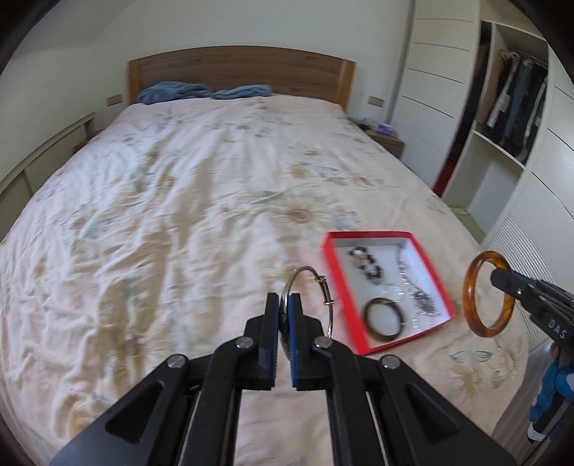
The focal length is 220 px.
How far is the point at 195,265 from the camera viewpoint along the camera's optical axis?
1.126ft

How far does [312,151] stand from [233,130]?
13.90 inches

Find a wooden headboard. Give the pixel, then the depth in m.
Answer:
(240, 72), 1.289 m

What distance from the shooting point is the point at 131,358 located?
21.1 centimetres

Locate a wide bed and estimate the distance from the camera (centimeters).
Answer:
(179, 215), 39.6 centimeters

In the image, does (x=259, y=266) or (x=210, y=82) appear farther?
(x=210, y=82)

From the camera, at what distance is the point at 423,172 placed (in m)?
1.451

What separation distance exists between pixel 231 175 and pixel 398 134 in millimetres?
1847

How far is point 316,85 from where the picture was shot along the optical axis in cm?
145.3

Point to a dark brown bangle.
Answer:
[384,319]

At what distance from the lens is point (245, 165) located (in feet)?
1.955

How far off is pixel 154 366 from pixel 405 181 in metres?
0.837

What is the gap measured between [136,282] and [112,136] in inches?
41.71

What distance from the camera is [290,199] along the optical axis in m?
0.490

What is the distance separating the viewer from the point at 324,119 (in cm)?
116.7

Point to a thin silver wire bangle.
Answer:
(324, 283)

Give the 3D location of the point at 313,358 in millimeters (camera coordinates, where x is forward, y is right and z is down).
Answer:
(72, 11, 43)

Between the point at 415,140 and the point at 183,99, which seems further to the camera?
the point at 415,140

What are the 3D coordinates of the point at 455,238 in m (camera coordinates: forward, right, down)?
(0.460, 0.461, -0.009)

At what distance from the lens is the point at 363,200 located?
0.526 meters

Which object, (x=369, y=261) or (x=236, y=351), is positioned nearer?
(x=236, y=351)

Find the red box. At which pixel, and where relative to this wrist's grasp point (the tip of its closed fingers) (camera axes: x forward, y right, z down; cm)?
(366, 235), offset (26.1, 15.3, -4.6)
